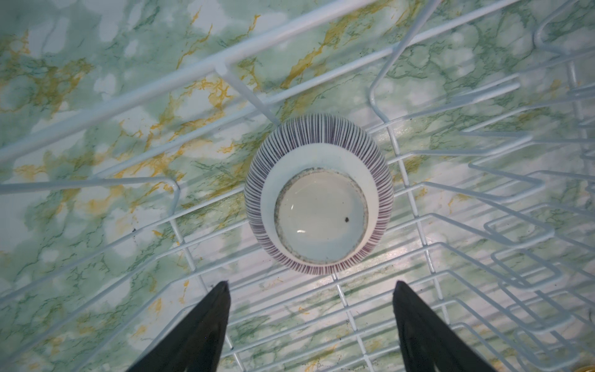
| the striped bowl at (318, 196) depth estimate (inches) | 4.3 |
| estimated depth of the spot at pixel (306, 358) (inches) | 8.6 |
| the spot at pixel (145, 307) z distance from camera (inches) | 8.2 |
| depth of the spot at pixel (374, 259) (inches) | 8.0 |
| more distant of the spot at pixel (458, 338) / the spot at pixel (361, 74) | spot at pixel (361, 74) |
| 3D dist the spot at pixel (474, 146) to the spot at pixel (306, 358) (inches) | 10.1 |
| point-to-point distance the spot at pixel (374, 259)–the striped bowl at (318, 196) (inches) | 5.1 |
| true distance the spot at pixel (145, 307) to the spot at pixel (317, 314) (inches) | 6.8 |
